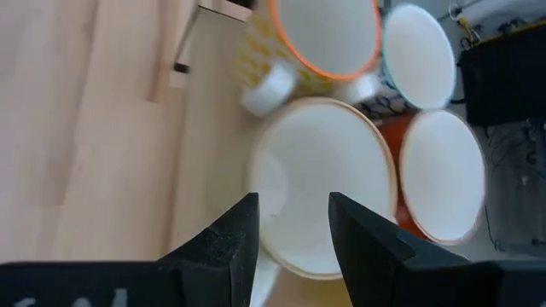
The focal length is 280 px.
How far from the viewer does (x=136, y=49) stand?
359 mm

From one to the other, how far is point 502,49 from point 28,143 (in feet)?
8.119

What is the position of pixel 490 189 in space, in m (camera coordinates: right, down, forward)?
(1.735, 0.272, 2.169)

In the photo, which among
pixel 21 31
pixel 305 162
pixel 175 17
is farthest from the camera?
pixel 175 17

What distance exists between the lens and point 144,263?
36 mm

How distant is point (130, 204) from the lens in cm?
33.8

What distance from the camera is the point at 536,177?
247.2cm

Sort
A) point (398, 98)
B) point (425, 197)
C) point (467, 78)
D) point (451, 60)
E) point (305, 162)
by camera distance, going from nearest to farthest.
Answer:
point (305, 162) < point (425, 197) < point (398, 98) < point (451, 60) < point (467, 78)

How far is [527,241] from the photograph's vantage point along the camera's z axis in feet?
7.656

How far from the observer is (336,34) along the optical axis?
0.190 m

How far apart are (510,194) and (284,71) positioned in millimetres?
2929

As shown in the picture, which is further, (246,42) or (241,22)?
(241,22)

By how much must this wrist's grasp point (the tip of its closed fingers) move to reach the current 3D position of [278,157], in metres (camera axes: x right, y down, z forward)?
(-0.007, -0.017, 0.026)

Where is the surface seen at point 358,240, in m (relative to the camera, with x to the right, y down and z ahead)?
(0.025, 0.024, 0.079)

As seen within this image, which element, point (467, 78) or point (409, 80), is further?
point (467, 78)

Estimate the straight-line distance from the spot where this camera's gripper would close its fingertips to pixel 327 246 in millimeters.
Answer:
52

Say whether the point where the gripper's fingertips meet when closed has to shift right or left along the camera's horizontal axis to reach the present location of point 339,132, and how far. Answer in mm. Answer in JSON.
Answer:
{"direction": "right", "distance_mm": 28}

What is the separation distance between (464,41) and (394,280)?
2.717 m

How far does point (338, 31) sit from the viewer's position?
0.624ft

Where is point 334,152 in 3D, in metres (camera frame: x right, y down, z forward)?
(0.035, -0.002, 0.154)

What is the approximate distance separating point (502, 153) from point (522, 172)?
0.357 m

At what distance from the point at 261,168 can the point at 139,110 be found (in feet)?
0.934

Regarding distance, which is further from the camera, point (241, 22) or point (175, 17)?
point (175, 17)

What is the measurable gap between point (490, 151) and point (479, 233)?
666 mm

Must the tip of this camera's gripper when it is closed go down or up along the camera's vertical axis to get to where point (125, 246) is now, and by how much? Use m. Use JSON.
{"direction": "down", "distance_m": 0.091}

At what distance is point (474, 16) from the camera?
6.993ft

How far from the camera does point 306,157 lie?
0.480ft
